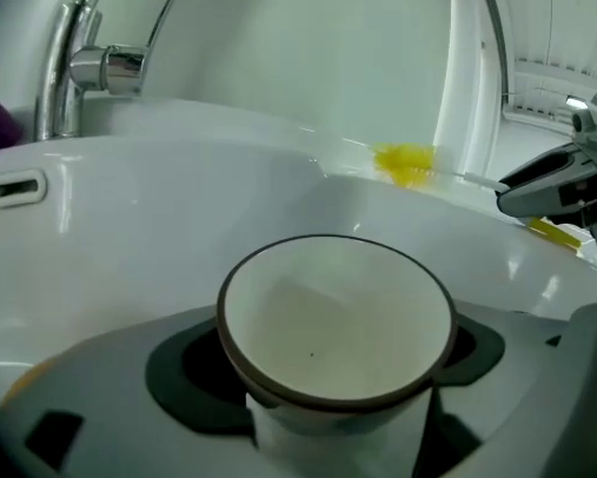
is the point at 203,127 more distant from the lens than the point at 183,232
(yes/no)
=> Yes.
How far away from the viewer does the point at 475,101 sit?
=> Around 53.4 cm.
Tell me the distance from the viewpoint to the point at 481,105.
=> Around 54.5 cm.
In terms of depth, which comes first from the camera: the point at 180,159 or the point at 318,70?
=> The point at 180,159.
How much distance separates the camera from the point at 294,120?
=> Around 34.2 cm.
